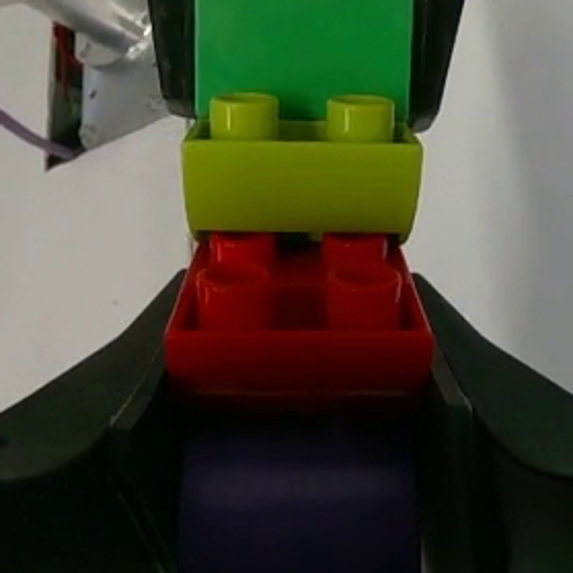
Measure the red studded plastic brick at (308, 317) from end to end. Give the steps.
True span ~ 3.2 cm
Opposite edges: (173, 317), (424, 317)
Span in the image = 424 - 173 = 251 px
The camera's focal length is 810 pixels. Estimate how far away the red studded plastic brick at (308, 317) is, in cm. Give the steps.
Depth = focal length * true span / span in the image = 810 * 3.2 / 251 = 10.3 cm
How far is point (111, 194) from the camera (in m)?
0.52
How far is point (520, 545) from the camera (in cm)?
6.1
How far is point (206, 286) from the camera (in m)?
0.10
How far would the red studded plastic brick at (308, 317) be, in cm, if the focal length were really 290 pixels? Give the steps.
Depth = focal length * true span / span in the image = 290 * 3.2 / 251 = 3.7 cm
